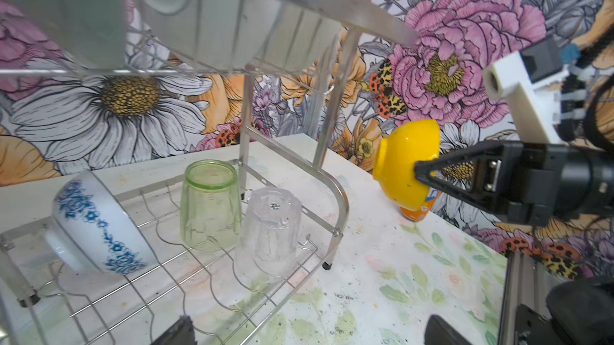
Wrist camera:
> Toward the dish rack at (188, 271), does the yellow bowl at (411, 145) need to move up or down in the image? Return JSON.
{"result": "down"}
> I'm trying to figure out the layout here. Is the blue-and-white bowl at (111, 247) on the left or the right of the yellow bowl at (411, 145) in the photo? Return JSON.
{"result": "left"}
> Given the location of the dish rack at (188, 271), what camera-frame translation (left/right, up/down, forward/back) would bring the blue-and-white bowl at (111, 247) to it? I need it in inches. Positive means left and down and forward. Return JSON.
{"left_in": 0, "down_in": 2, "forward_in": 5}
